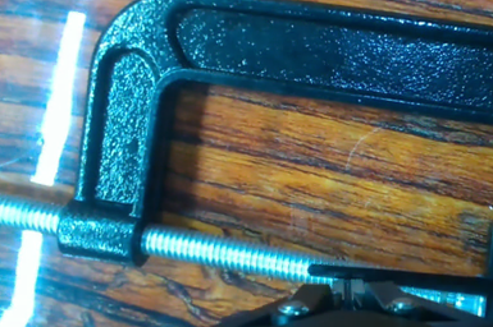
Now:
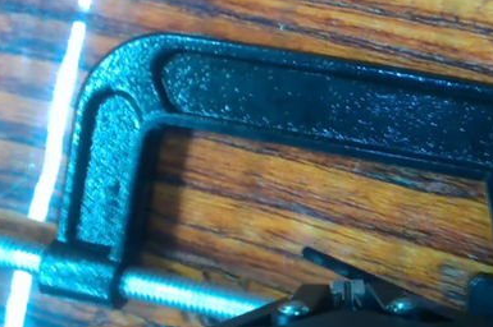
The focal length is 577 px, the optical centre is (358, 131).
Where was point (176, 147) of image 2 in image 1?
[192, 105]
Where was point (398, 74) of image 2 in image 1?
[416, 23]
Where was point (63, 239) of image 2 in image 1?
[81, 198]
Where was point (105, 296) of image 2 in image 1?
[126, 253]
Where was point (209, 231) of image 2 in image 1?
[228, 189]
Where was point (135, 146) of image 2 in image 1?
[152, 102]
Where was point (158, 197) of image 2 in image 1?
[175, 156]
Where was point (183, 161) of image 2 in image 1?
[200, 119]
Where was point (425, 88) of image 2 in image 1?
[444, 36]
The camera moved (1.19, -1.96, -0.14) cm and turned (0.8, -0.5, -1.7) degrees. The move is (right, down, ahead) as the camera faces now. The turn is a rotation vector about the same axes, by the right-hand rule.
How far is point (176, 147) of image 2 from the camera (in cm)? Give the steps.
Match in image 1: (192, 105)
Lens distortion: small
With the camera's turn undone = (192, 105) rotated by (-0.8, 0.5, 1.7) degrees = (198, 108)
Disparity in y = 108 − 147 = -39 px
Pixels from centre = 108 − 131 = -23 px
Depth = (focal length × move down − pixels from centre × move ahead) / disparity = (577 × (-1.96) − (-23) × (-0.14)) / (-39) = (-1130.92 − 3.22) / (-39) = -1134.14 / (-39) = 29.1 cm
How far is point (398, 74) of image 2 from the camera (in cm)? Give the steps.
Match in image 1: (416, 23)
Lens distortion: small
With the camera's turn undone = (416, 23) rotated by (-0.8, 0.5, 1.7) degrees = (424, 33)
Disparity in y = 33 − 74 = -41 px
Pixels from centre = 33 − 131 = -98 px
Depth = (focal length × move down − pixels from centre × move ahead) / disparity = (577 × (-1.96) − (-98) × (-0.14)) / (-41) = (-1130.92 − 13.72) / (-41) = -1144.64 / (-41) = 27.9 cm
